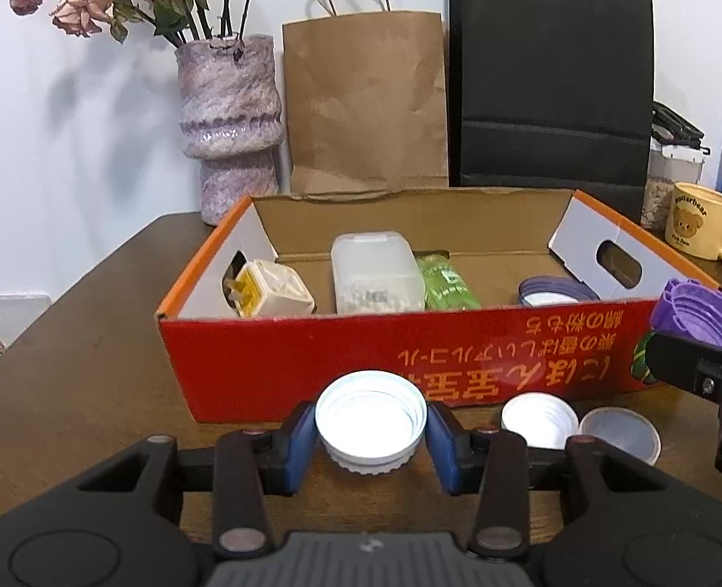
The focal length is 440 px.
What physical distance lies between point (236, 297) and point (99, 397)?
12.1 cm

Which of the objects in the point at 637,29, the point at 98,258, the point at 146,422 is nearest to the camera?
the point at 146,422

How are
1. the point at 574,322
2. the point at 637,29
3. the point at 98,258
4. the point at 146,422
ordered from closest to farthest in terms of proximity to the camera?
the point at 574,322 → the point at 146,422 → the point at 637,29 → the point at 98,258

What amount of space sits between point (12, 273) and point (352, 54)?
83.1cm

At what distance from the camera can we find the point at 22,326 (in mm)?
786

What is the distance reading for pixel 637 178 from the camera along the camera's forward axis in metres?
0.474

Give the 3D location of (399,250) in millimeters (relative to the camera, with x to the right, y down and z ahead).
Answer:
(30, -35, 349)

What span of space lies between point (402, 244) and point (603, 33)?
37.8cm

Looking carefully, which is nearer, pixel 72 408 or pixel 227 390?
pixel 227 390

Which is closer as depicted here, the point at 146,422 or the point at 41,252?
the point at 146,422

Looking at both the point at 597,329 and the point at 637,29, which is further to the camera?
the point at 637,29

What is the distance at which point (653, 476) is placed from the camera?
7.0cm

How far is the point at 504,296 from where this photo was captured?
35.9cm

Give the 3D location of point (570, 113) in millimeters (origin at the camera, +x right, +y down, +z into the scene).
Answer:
(250, -219, 452)

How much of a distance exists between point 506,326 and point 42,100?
0.824 metres

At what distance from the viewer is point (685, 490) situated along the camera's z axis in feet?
0.194

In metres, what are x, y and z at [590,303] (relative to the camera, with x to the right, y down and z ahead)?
(0.116, 0.005, 0.201)

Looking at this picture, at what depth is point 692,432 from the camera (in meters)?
0.200

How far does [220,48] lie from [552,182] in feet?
1.398

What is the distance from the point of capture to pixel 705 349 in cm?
11.1

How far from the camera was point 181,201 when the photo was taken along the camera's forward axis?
2.149ft

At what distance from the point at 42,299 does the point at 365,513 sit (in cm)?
89.0

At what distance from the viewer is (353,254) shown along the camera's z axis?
0.339 m
